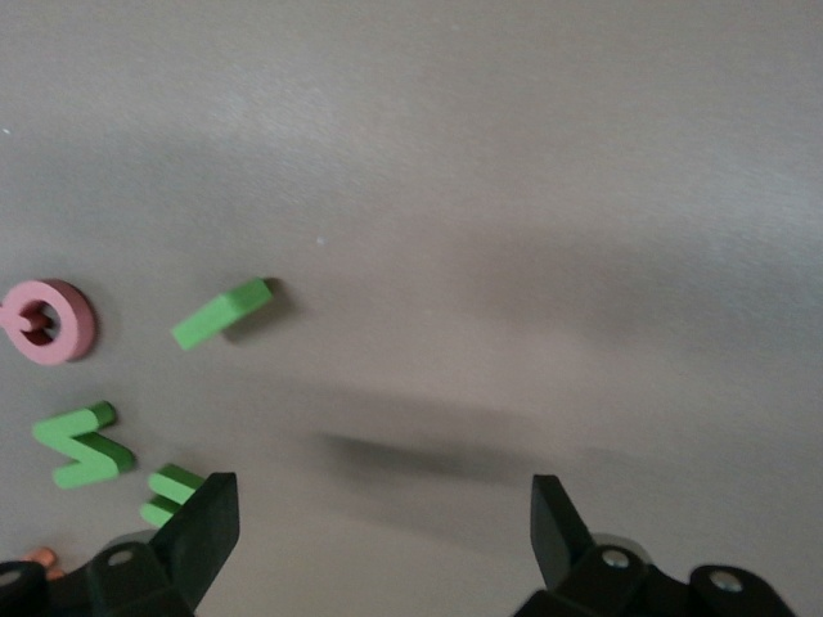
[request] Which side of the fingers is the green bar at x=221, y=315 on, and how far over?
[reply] The side offset from the fingertips to the green bar at x=221, y=315 works out to 5.3 cm to the left.
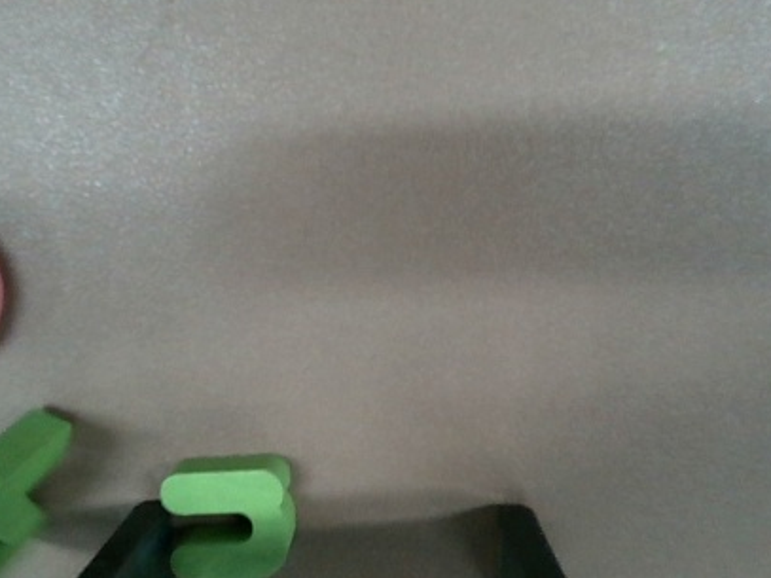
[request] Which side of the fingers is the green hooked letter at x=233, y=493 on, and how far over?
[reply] The side offset from the fingertips to the green hooked letter at x=233, y=493 works out to 1.7 cm to the left.
